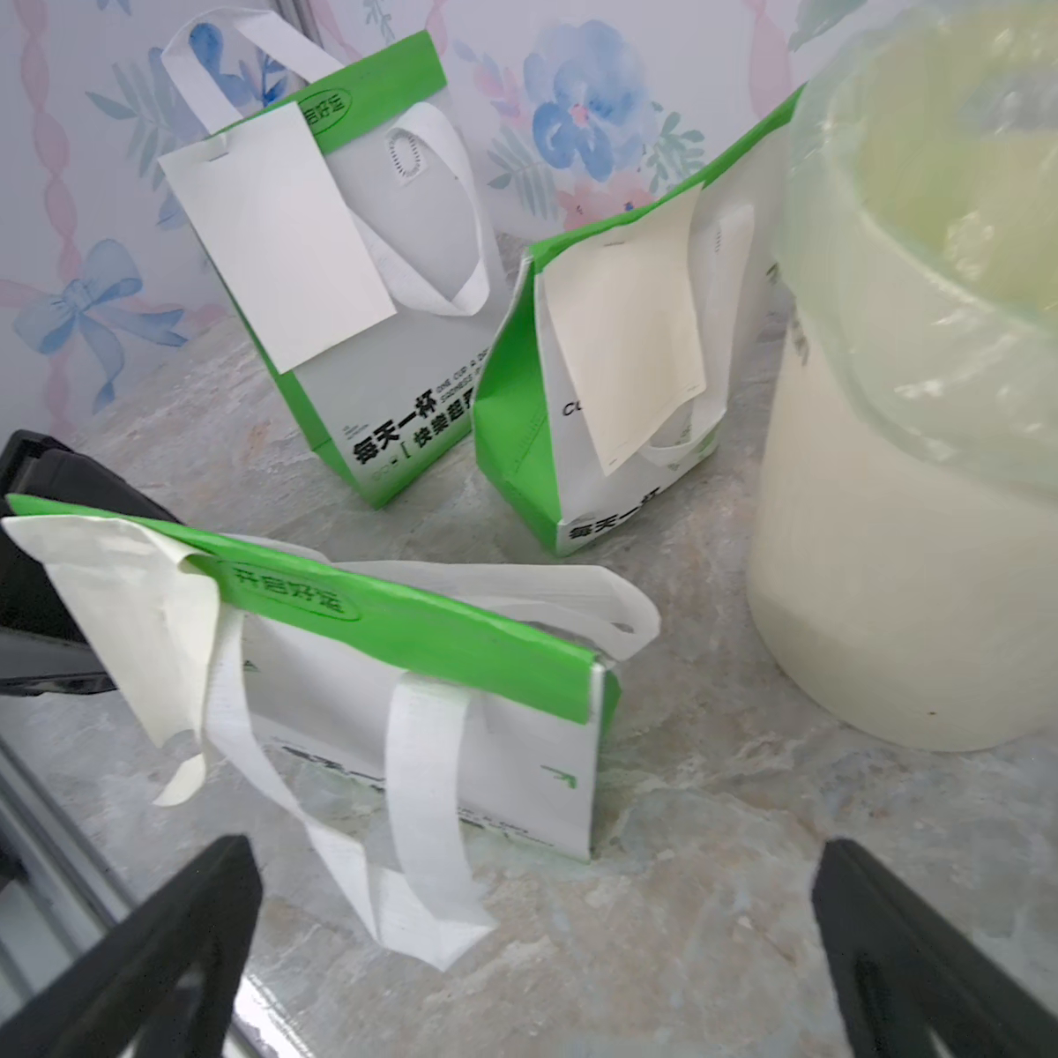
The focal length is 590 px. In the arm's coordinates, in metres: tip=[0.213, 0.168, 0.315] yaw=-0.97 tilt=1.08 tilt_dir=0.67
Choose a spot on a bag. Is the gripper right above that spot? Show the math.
Bag: pixel (341, 240)
Where the gripper would land: (617, 945)
Offset right in the picture ≈ -0.154 m
Offset up in the picture ≈ 0.356 m
Picture right, in the arm's axes = (cos(yaw), sin(yaw)) = (cos(-0.97), sin(-0.97)) = (0.565, -0.825)
Picture up, in the arm's axes = (-sin(yaw), cos(yaw)) = (0.825, 0.565)
Move = offset right × picture right + offset up × picture up = -0.154 × (0.565, -0.825) + 0.356 × (0.825, 0.565) = (0.207, 0.328) m
Target = tip + move = (0.213, 0.168) + (0.207, 0.328) = (0.420, 0.496) m
Length of the move = √(0.207² + 0.328²) = 0.388 m
Lined up (within 0.02 m)? 0.388 ≥ 0.02, so no
